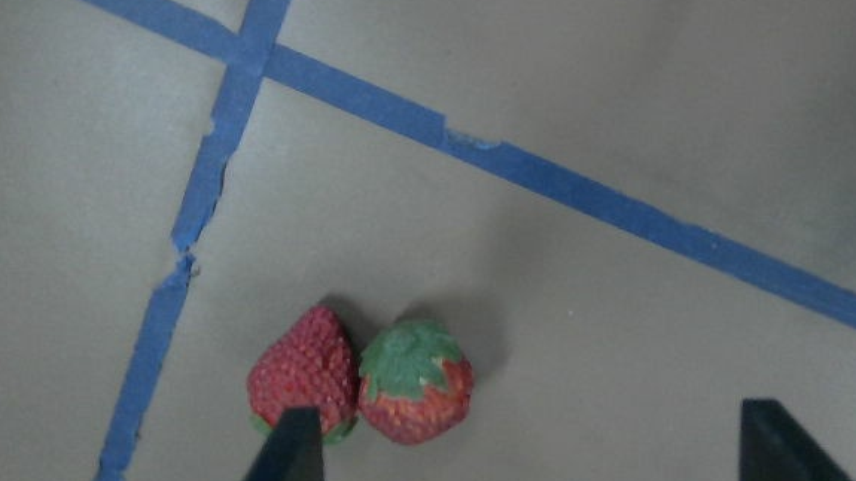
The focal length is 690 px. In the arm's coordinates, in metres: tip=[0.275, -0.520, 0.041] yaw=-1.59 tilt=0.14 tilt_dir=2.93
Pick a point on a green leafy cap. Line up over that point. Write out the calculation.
Green leafy cap: at (407, 353)
Where the gripper would land: (520, 329)
Error right in the image ~ -0.030 m
Error up in the image ~ 0.004 m
Image right, in the arm's axes = (cos(yaw), sin(yaw)) = (cos(-1.59), sin(-1.59)) = (-0.019, -1.000)
Image up, in the arm's axes = (-sin(yaw), cos(yaw)) = (1.000, -0.019)
Move = error right * image right + error up * image up = -0.030 * (-0.019, -1.000) + 0.004 * (1.000, -0.019) = (0.005, 0.030) m
Target = tip + move = (0.275, -0.520) + (0.005, 0.030) = (0.280, -0.490) m
Distance to move = sqrt(0.005**2 + 0.030**2) = 0.030 m
Lined up before the move (within 0.02 m)? 0.030 >= 0.02, so no
